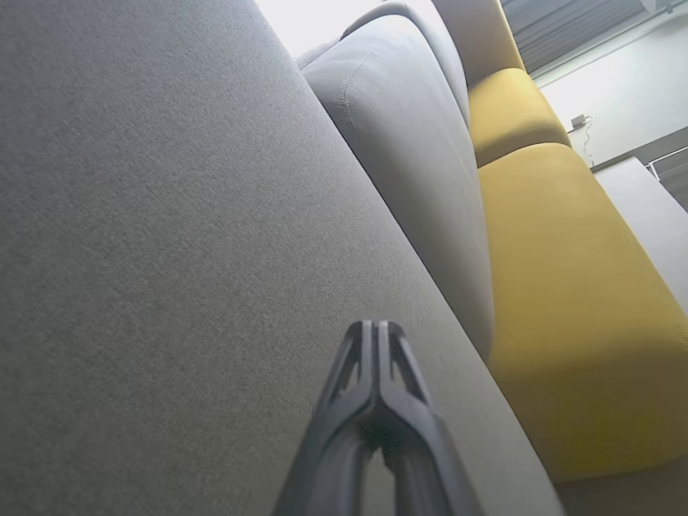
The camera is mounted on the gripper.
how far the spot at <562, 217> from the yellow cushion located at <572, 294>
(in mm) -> ~292mm
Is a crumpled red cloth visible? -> no
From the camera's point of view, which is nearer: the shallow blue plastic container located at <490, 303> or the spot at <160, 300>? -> I can't tell, because I don't see any shallow blue plastic container.
